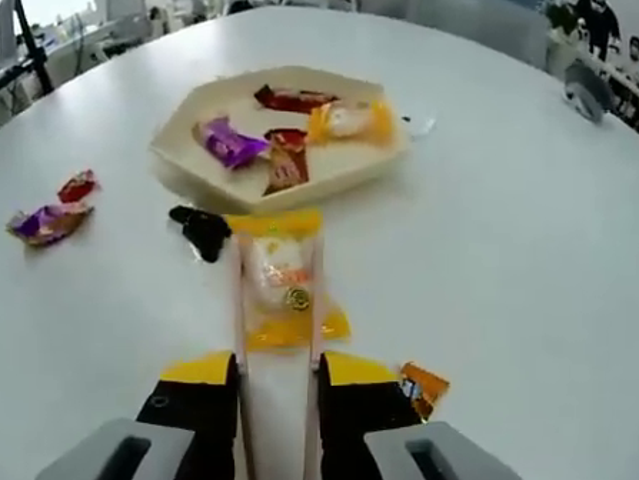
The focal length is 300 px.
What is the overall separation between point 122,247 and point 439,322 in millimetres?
209

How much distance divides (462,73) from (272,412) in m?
0.516

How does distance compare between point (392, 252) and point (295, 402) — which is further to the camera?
point (392, 252)

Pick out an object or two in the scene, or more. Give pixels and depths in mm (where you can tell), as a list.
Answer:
- shallow beige hexagonal tray [192, 167]
- small orange packet [420, 387]: 129 mm
- orange-yellow packet [350, 120]: 237 mm
- yellow-and-clear wrapped snack [283, 277]
- purple wrapped sweet [228, 140]: 217 mm

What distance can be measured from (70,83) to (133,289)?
643 mm

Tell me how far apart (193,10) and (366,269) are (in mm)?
4649

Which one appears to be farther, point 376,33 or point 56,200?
point 376,33

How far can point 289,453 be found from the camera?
0.374 ft

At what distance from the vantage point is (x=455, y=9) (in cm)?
63.3

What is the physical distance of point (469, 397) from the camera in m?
0.129

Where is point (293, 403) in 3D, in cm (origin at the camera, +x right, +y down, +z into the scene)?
(-1.0, 7.9, 13.0)

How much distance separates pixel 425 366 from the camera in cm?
14.2

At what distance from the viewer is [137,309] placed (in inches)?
5.99

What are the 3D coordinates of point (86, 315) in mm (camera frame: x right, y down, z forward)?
(-143, 52, 145)

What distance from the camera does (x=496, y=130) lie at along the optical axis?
0.951ft

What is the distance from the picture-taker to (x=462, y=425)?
0.396 ft

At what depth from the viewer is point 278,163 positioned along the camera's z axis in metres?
0.206

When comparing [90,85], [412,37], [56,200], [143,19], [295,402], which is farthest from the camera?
[143,19]
